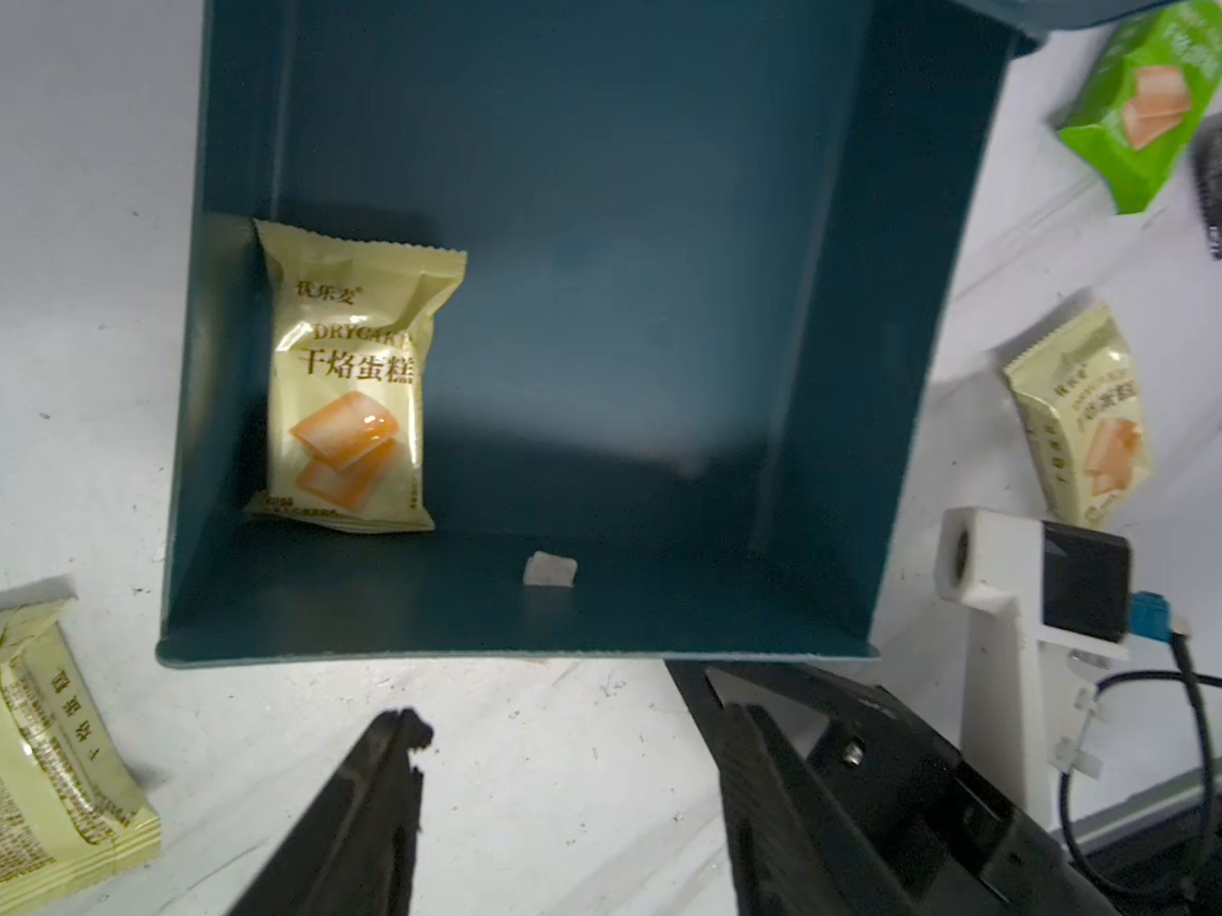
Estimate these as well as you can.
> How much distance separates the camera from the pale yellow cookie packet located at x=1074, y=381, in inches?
~9.9 inches.
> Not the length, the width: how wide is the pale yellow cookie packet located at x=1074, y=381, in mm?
~48 millimeters.
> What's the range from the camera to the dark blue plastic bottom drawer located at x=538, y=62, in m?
~0.185 meters.
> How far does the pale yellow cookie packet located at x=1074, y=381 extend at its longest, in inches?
~3.1 inches.
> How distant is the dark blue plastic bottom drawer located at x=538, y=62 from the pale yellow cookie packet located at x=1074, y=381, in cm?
~24.0 centimeters.
